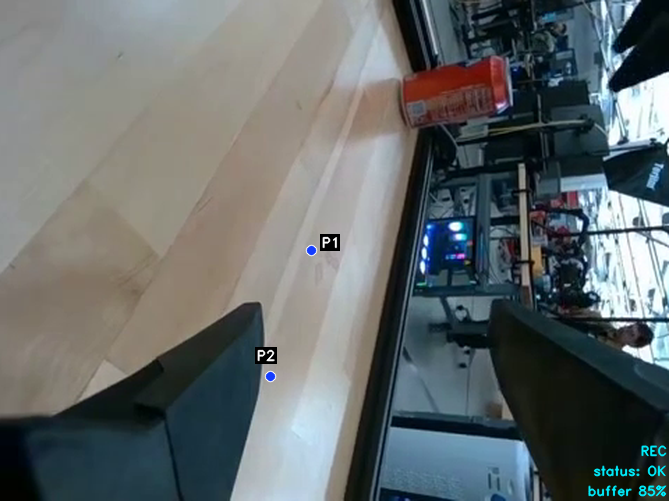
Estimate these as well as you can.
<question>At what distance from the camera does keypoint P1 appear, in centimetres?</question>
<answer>The camera sees keypoint P1 at a depth of 33.5 cm.</answer>
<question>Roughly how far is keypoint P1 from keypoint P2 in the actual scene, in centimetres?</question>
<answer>The actual distance between keypoint P1 and keypoint P2 is close to 9.8 cm.</answer>
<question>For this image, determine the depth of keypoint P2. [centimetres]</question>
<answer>The depth at keypoint P2 is 27.8 cm.</answer>
